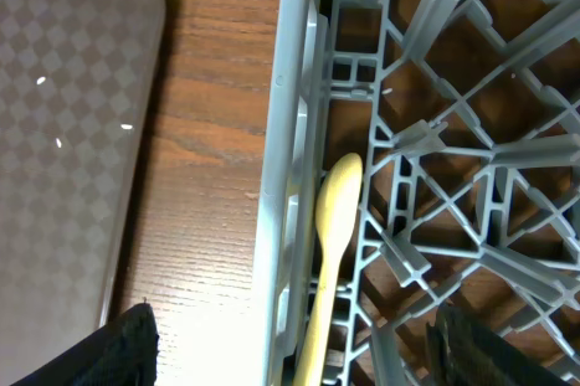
* **the pale yellow spoon offset left or right of the fingertips (centimetres; positive means right):** 2.6
* **forward distance from fingertips along the gripper's pointing direction to the pale yellow spoon (centimetres):** 11.7
